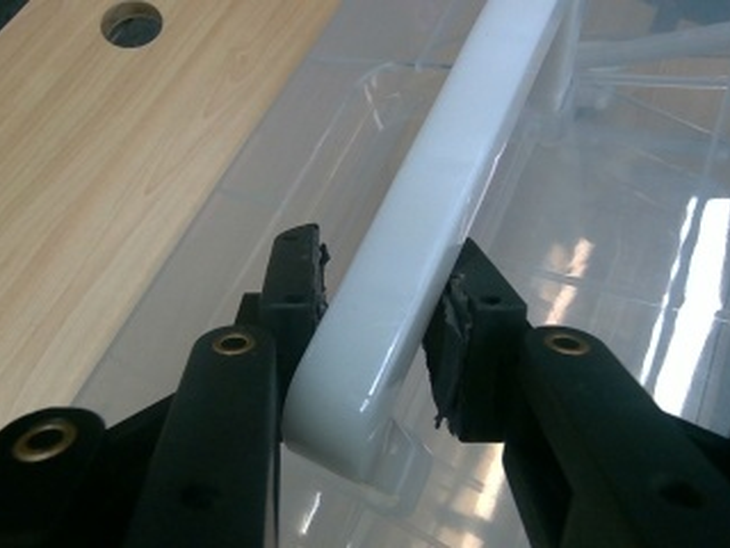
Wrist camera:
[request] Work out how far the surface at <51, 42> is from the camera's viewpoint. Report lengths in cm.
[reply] approx. 37.7 centimeters
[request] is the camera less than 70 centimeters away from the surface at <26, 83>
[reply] yes
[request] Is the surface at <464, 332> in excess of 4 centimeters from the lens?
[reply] yes
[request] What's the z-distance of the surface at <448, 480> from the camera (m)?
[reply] approx. 0.307 meters
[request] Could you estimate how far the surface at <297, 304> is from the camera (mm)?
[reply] approx. 87 millimeters
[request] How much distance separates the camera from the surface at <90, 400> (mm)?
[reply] approx. 298 millimeters
